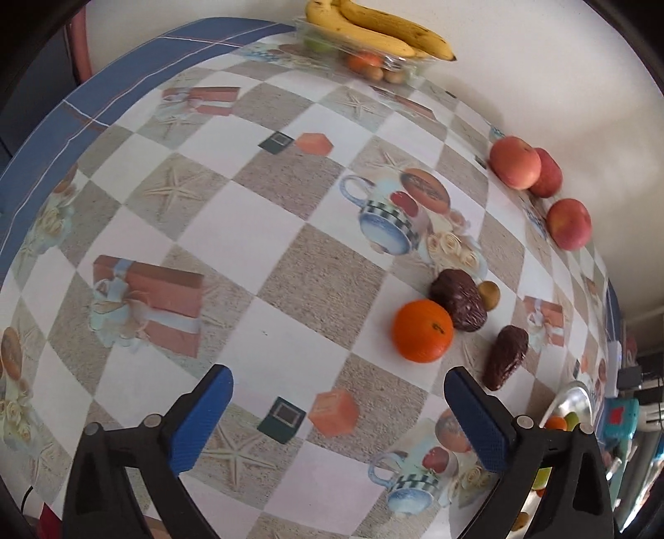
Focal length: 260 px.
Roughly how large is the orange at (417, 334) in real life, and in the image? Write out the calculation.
Physical span ≈ 3.7 cm
Edges: (401, 354), (442, 307)
Span in the image = √((442 - 401)² + (354 - 307)²) = 62 px
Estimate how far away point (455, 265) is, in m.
0.192
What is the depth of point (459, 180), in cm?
21.9
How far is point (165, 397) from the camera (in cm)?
11.5
